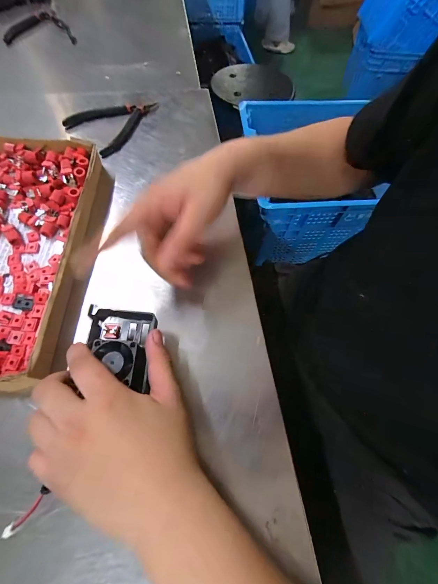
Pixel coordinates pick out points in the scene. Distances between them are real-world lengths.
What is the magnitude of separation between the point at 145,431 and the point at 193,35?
1.904 metres

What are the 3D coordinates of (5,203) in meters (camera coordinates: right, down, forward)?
(-0.275, -0.114, 0.347)

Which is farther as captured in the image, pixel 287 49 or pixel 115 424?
pixel 287 49

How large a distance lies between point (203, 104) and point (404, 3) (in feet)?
5.376

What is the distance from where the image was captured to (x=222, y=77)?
98.2 centimetres

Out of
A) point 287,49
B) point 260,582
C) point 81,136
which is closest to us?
point 260,582

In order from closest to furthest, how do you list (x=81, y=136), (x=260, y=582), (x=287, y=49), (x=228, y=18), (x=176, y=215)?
(x=260, y=582) < (x=176, y=215) < (x=81, y=136) < (x=228, y=18) < (x=287, y=49)

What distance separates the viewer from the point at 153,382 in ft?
0.744

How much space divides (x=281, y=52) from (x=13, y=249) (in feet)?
7.755

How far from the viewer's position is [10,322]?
28.3 centimetres

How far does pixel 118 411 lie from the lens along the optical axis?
0.197 metres

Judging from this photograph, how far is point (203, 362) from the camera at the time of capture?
28.8 cm

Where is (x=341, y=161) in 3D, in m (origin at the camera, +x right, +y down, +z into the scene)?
(0.156, -0.167, 0.343)

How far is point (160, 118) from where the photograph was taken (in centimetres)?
44.8

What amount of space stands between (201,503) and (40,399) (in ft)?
0.463

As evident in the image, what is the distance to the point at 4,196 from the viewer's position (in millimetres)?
348

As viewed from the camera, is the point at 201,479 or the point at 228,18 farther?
the point at 228,18

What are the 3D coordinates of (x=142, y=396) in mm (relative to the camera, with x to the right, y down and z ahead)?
(-60, 82, 212)

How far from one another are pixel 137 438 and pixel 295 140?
13.58 inches

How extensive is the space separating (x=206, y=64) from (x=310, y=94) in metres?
0.620

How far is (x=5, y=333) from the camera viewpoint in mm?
278

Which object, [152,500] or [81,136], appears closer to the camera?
[152,500]

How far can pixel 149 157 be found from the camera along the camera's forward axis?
408 millimetres
